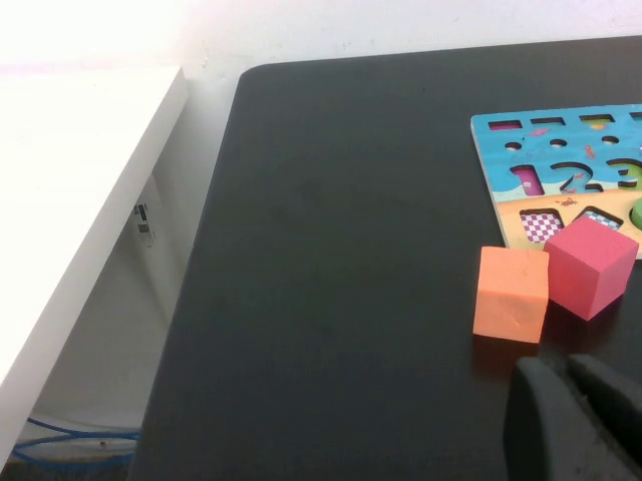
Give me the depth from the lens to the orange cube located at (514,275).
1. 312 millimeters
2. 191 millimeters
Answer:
1
